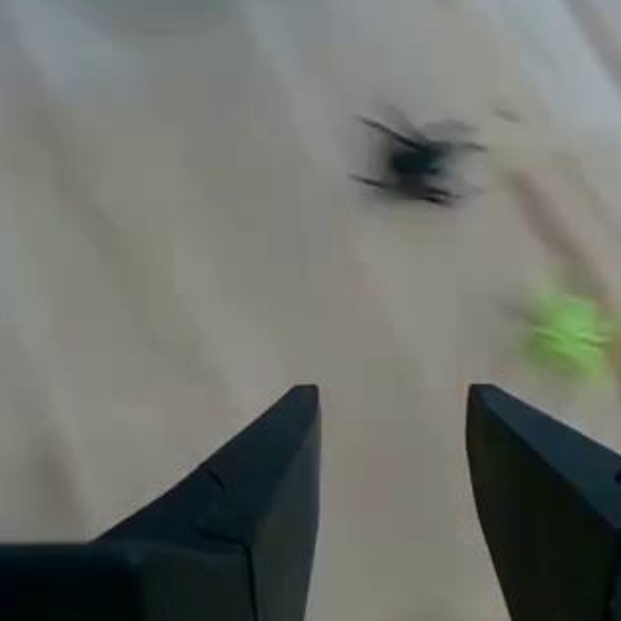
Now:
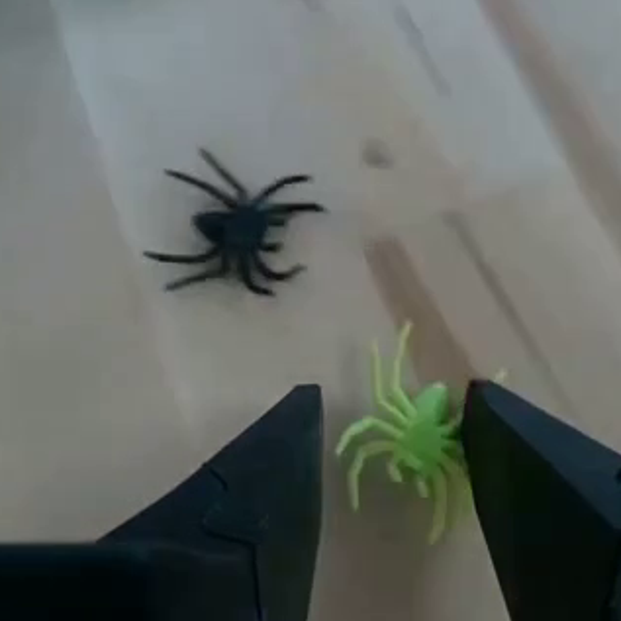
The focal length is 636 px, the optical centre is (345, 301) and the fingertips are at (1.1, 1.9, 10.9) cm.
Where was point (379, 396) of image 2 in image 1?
[535, 304]
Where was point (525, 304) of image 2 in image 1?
out of view
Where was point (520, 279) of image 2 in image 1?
[617, 206]
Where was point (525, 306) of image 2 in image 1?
out of view
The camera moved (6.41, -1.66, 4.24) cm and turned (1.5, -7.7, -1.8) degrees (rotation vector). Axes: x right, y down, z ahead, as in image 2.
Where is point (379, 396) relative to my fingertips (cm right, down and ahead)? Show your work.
Match in image 1: (535, 304)
Lens distortion: small
Corrected for the turn = (535, 304) rotated by (-1.5, 7.7, 1.8) degrees = (632, 329)
Disparity in x = 632 - 379 = 253 px
Pixels from centre = 632 - 345 = 287 px
Depth = (focal length * move right - pixels from centre * move ahead) / disparity = (636 * 6.41 - 287 * 4.24) / 253 = (4076.76 - 1216.88) / 253 = 2859.88 / 253 = 11.3 cm
Right of the camera = (x - centre x) * depth / focal length = (379 - 345) * 11.3 / 636 = 0.6 cm
Down from the camera = (y - centre y) * depth / focal length = (396 - 301) * 11.3 / 636 = 1.7 cm
Offset = (right, down, depth) - fingertips = (0.6, 1.7, 11.3) - (1.1, 1.9, 10.9) = (-0.5, -0.2, 0.4) cm
Between the fingers? yes
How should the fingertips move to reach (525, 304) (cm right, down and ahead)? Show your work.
Match in image 1: out of view, so can't triangulate
Depth: about 11.7 cm
Right of the camera = (x - centre x) * depth / focal length = (525 - 345) * 11.7 / 636 = 3.3 cm
Down from the camera = (y - centre y) * depth / focal length = (304 - 301) * 11.7 / 636 = 0.1 cm
Offset = (right, down, depth) - fingertips = (3.3, 0.1, 11.7) - (1.1, 1.9, 10.9) = (2.2, -1.8, 0.8) cm
Between the fingers? maybe
